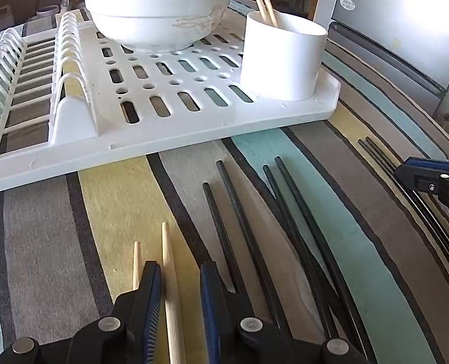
Prompt: What is the distance between the camera and the dish rack at 141,132? Answer in centimeters.
Response: Close to 17.6 centimetres.

Prompt: How far from the camera would you say the spot at pixel 83,105 is? Answer in centimeters.
Response: 14.8 centimetres.

Prompt: Find which of the striped tablecloth at 35,244 and the white cup at 283,59 lies farther from the camera.
Response: That's the white cup.

Prompt: Which one is more in the foreground, the spot at pixel 300,138 or the spot at pixel 124,218?
Response: the spot at pixel 124,218

Prompt: Tell me: the spot at pixel 323,276 or the spot at pixel 302,350, which is nearer the camera?
Response: The spot at pixel 302,350 is closer.

Prompt: How far from the camera would you say the spot at pixel 141,196 is? Answer in centimeters.
Response: 15.4 centimetres from the camera.

Prompt: Estimate how far from the lens the spot at pixel 269,61 is. Answer in centimeters.
Response: Close to 20.6 centimetres.

